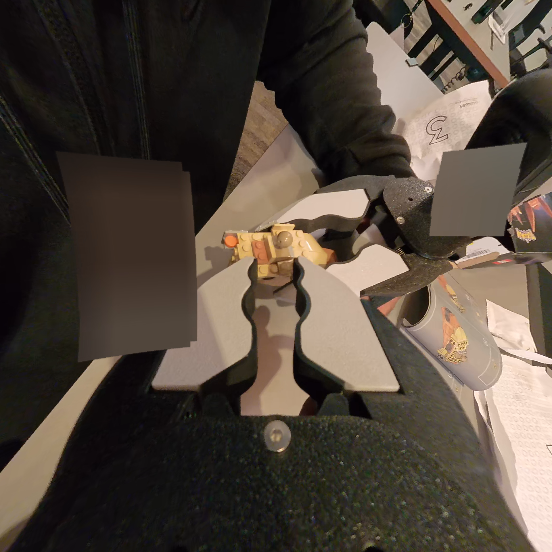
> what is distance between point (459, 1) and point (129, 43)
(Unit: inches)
They're about 83.7 inches apart.
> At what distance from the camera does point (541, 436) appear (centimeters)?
Looks like 29.6 centimeters.
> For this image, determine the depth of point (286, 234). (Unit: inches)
5.5 inches.
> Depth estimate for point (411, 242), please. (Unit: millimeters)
Depth: 163 millimeters.
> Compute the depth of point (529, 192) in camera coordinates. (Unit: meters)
0.132 meters from the camera.
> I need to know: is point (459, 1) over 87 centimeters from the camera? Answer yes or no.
Yes
